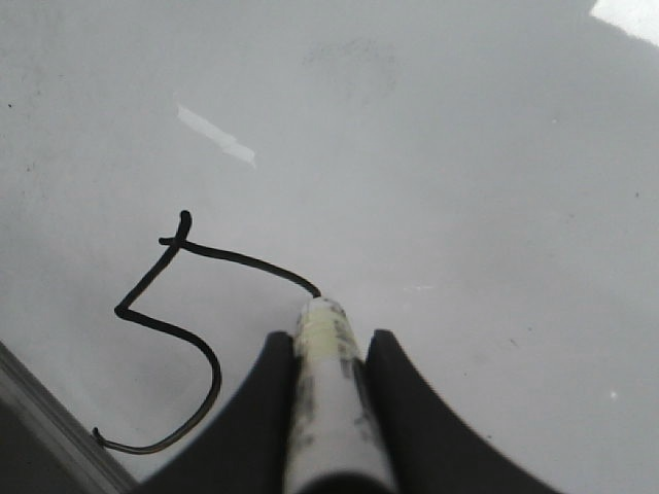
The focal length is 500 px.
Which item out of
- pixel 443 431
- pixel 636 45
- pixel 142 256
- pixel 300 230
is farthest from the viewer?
pixel 142 256

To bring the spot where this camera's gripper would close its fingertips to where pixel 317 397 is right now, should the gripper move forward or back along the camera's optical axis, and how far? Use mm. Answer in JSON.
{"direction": "back", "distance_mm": 36}

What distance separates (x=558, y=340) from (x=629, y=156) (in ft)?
0.203

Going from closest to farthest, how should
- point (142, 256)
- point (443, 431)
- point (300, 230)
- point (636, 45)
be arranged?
point (443, 431), point (636, 45), point (300, 230), point (142, 256)

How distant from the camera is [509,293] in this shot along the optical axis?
0.560 ft

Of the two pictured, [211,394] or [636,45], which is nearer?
[636,45]

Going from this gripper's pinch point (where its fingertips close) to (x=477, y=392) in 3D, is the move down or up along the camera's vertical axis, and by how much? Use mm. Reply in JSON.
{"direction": "down", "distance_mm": 22}

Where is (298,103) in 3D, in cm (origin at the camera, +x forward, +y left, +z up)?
(19.2, 1.4, 5.1)

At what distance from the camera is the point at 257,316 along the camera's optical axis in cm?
20.3

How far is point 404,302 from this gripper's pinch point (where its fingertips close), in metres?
0.070

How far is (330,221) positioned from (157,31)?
0.109 meters

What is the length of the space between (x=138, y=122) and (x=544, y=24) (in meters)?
0.161

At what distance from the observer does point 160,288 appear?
0.710 ft

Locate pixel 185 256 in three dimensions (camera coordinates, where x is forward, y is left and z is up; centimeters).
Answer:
(21.2, 6.2, -0.9)

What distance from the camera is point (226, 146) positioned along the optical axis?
0.667ft

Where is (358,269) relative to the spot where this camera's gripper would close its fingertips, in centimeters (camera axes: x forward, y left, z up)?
(7.0, -0.9, 2.0)

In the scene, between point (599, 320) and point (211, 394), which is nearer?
point (599, 320)

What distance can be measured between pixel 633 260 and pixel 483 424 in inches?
2.88

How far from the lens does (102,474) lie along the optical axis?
218mm

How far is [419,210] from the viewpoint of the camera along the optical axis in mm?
179

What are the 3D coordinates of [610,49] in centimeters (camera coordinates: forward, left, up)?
(15.8, -8.6, 5.8)

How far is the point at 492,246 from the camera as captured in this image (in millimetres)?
172

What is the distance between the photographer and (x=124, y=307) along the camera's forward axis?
22.2 cm

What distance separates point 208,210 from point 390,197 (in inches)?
3.01

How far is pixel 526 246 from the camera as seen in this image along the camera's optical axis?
168 millimetres

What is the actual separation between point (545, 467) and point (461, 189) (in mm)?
97

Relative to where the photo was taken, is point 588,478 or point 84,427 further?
point 84,427
